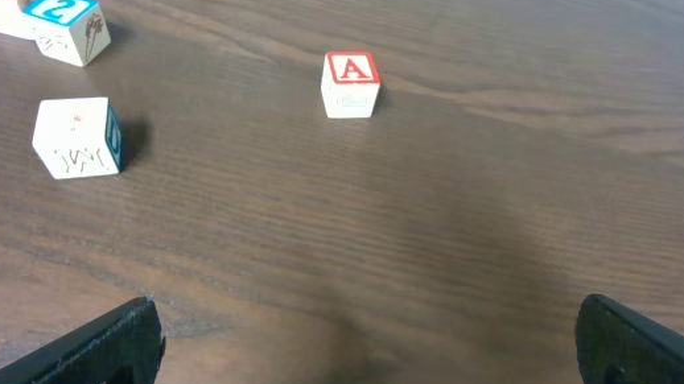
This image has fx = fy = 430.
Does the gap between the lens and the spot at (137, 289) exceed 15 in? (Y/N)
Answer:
N.
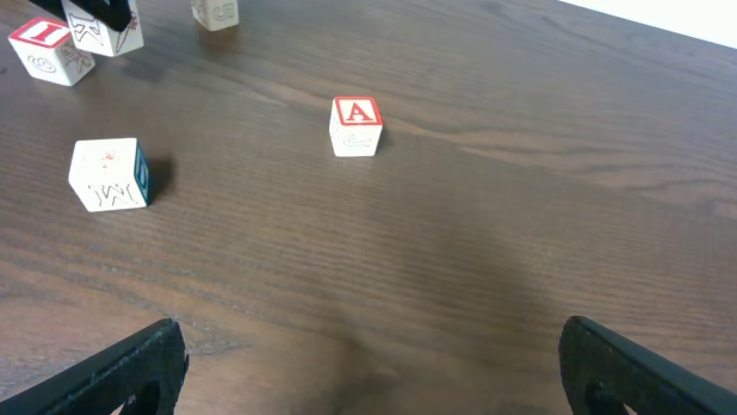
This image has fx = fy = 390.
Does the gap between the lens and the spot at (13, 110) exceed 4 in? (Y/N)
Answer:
Y.
